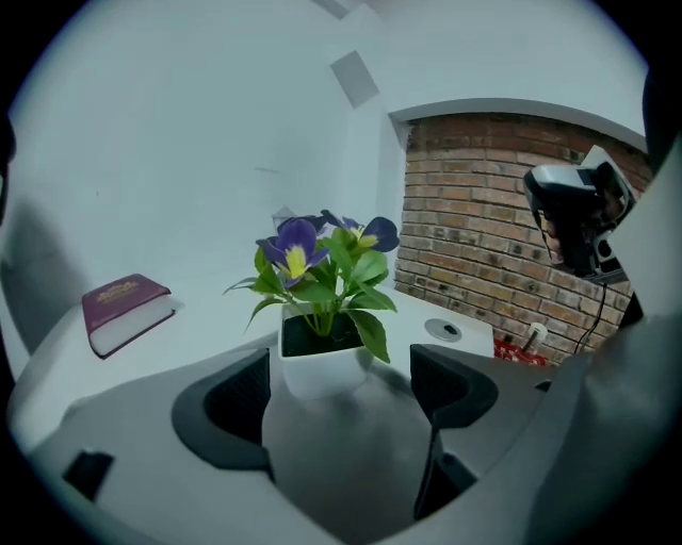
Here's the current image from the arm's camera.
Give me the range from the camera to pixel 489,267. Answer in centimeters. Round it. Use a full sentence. In this image, the depth of pixel 489,267 is roughly 49 cm.
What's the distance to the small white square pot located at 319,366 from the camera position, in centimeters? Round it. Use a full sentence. In this image, the depth of the small white square pot located at 319,366 is roughly 10 cm.
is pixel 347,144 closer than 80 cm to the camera Yes.
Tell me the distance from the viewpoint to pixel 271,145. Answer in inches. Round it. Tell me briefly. From the lens, pixel 271,145 is about 15 in away.
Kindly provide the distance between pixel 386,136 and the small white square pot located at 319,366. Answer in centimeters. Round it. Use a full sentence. As the crow flies, pixel 386,136 to the small white square pot located at 319,366 is 77 cm.
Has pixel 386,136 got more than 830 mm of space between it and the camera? No.
